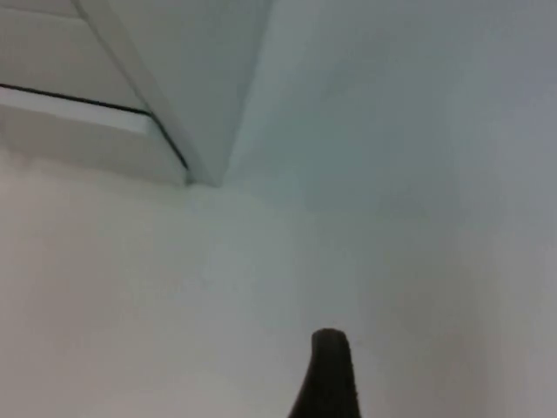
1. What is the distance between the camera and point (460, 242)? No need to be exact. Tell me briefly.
About 364 millimetres from the camera.
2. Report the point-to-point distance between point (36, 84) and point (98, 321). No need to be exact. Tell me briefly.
About 163 millimetres, straight-line.
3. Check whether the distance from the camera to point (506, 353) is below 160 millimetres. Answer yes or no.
No.
